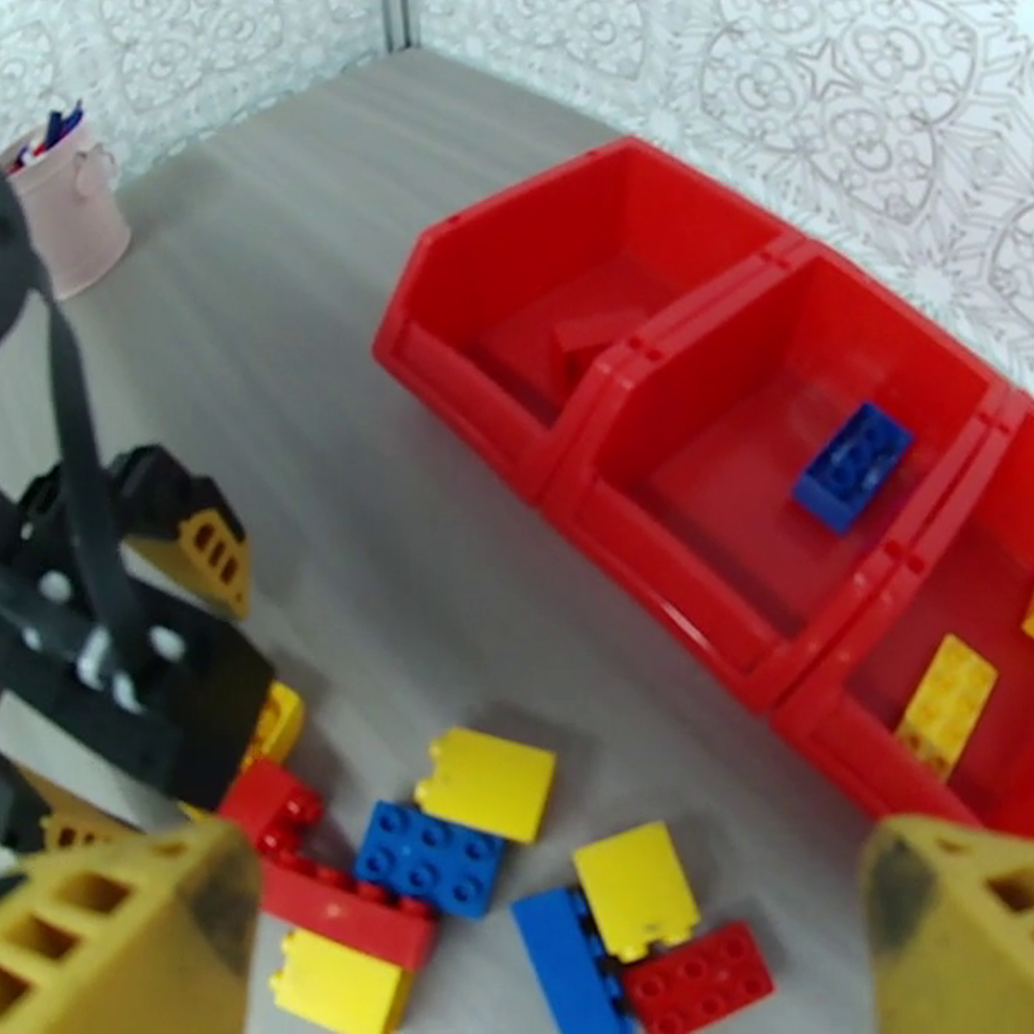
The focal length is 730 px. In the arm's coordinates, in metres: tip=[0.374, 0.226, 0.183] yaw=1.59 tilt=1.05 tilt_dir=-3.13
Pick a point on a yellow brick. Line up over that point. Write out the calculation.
Yellow brick: pixel (629, 873)
Going straight down, the gripper lands at: (567, 905)
Error right in the image ~ 0.020 m
Error up in the image ~ 0.011 m
Image right, in the arm's axes = (cos(yaw), sin(yaw)) = (cos(1.59), sin(1.59)) = (-0.019, 1.000)
Image up, in the arm's axes = (-sin(yaw), cos(yaw)) = (-1.000, -0.019)
Move = error right * image right + error up * image up = 0.020 * (-0.019, 1.000) + 0.011 * (-1.000, -0.019) = (-0.011, 0.020) m
Goal = tip + move = (0.374, 0.226) + (-0.011, 0.020) = (0.363, 0.246) m
Length of the move = sqrt((-0.011)**2 + 0.020**2) = 0.023 m
Lined up already (within 0.02 m)? 0.023 >= 0.02, so no
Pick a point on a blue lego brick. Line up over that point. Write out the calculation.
Blue lego brick: pixel (414, 854)
Going straight down, the gripper lands at: (567, 905)
Error right in the image ~ -0.053 m
Error up in the image ~ 0.017 m
Image right, in the arm's axes = (cos(yaw), sin(yaw)) = (cos(1.59), sin(1.59)) = (-0.019, 1.000)
Image up, in the arm's axes = (-sin(yaw), cos(yaw)) = (-1.000, -0.019)
Move = error right * image right + error up * image up = -0.053 * (-0.019, 1.000) + 0.017 * (-1.000, -0.019) = (-0.016, -0.053) m
Goal = tip + move = (0.374, 0.226) + (-0.016, -0.053) = (0.358, 0.173) m
Length of the move = sqrt((-0.016)**2 + (-0.053)**2) = 0.055 m
Lined up already (within 0.02 m)? 0.055 >= 0.02, so no
